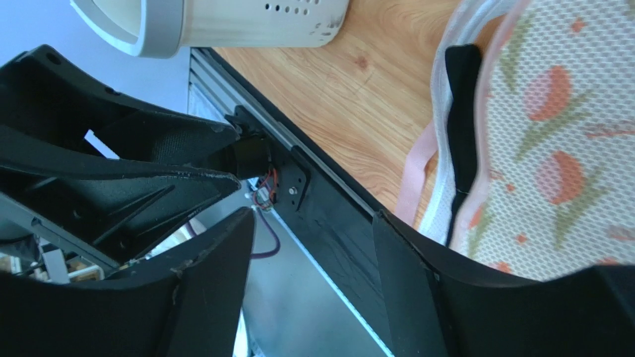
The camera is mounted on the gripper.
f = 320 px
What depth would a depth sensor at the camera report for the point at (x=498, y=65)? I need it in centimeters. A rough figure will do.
approximately 18 centimeters
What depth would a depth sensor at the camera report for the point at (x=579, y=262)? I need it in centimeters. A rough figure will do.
approximately 17 centimeters
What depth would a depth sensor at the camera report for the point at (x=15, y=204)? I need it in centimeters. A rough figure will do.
approximately 14 centimeters
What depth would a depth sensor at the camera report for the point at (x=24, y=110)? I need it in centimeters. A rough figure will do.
approximately 17 centimeters
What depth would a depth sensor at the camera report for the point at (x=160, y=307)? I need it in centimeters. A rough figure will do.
approximately 6 centimeters
